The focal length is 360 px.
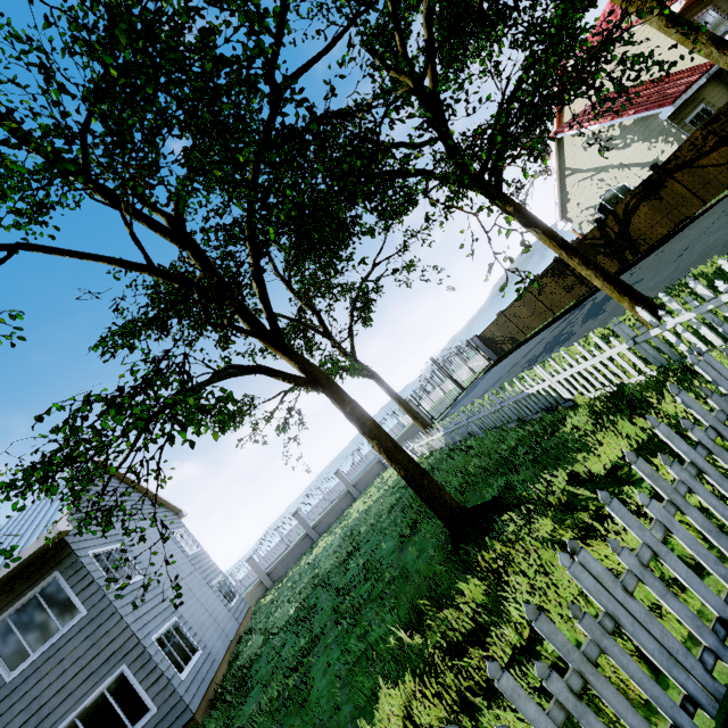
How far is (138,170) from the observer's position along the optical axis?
4.84m

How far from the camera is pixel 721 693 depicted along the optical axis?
2.10 meters

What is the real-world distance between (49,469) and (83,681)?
366 inches

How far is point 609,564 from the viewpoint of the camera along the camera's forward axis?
3406 millimetres

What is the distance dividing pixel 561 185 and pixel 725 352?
2057 cm

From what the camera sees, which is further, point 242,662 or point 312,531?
point 312,531

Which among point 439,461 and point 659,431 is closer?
point 659,431

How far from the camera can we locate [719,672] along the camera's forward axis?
2.19 meters

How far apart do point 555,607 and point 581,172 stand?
21.3 m

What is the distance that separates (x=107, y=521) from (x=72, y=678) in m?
6.65

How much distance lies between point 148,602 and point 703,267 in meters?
17.0

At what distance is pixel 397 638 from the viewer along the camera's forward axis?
16.8 ft

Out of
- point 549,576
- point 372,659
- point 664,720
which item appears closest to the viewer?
point 664,720

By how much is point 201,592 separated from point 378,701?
1373 cm

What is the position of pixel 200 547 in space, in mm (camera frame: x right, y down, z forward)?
(-8352, 9400, 18625)

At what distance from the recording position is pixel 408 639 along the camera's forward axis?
464 cm

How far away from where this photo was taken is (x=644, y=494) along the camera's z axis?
2.46 metres

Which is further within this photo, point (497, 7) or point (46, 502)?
point (46, 502)

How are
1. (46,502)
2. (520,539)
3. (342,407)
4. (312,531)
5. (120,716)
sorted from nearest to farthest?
(520,539), (342,407), (120,716), (46,502), (312,531)

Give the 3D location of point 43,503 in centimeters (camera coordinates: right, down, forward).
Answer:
(-1106, 481, 1257)

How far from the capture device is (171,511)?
1897 centimetres

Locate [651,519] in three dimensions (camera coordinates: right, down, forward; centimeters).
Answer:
(274, 148, 347)

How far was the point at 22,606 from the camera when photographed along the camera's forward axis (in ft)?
30.7
